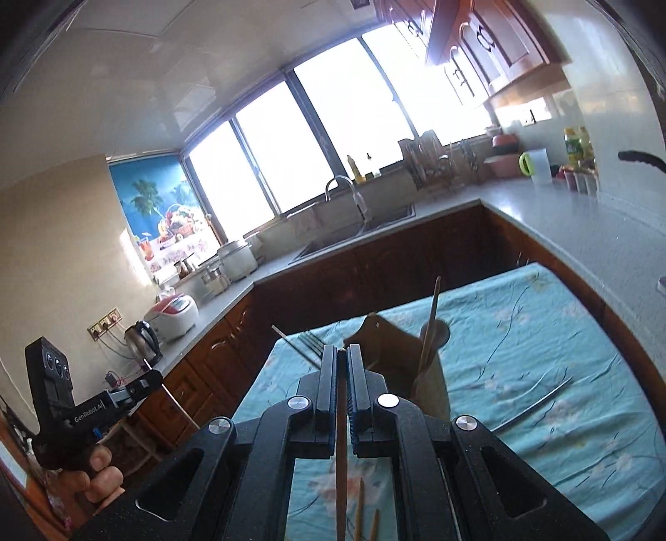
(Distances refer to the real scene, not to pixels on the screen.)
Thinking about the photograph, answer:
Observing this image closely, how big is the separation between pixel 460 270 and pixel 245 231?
1.902 metres

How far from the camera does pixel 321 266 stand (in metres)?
1.435

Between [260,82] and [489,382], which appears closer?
[489,382]

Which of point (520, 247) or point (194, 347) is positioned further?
point (194, 347)

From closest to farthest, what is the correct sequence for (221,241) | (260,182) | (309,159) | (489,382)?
(489,382) < (309,159) < (260,182) < (221,241)

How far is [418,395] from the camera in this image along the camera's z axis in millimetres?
240

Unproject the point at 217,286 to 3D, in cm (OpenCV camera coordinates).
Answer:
(-90.7, 1.0, 178.9)

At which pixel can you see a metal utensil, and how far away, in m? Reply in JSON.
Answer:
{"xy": [537, 404], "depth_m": 0.241}

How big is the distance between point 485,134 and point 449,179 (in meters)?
0.544

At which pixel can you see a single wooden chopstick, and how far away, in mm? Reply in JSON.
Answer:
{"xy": [341, 470], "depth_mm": 100}

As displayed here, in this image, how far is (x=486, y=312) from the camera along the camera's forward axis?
0.465 meters

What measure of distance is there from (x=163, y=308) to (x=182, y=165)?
5.718 ft

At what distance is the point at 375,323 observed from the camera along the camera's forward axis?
311mm

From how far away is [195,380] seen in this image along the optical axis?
1.021 m

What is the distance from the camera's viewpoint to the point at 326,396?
82mm

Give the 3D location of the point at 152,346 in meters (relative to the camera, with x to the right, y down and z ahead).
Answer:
(-0.914, 0.301, 0.992)

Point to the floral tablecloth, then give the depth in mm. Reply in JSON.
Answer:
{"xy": [541, 333], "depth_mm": 337}

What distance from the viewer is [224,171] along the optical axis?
81.74 inches

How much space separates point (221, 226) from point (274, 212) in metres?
0.626

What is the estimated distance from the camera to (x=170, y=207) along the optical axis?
6.051 ft

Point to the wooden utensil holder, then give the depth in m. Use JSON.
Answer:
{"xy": [396, 354], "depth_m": 0.302}
